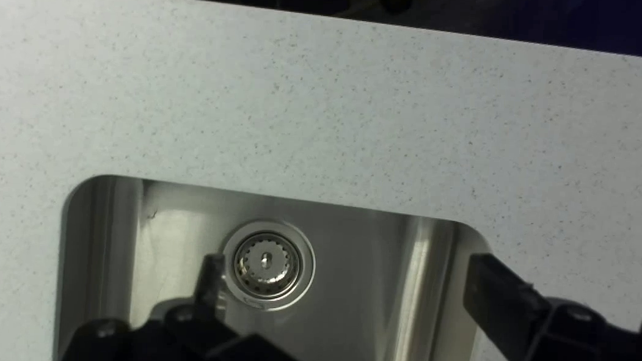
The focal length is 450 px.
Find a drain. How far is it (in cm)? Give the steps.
Pixel: (267, 251)
Opposite edges: (264, 221), (274, 309)
Apparent size = √((274 − 264)² + (309 − 221)²) = 89 px
Physical size ≈ 11.2 cm
Distance = focal length × physical size / apparent size = 450 × 11.2 / 89 = 56.6 cm
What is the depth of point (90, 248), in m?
0.495
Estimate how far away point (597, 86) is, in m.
0.363
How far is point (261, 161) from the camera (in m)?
0.381
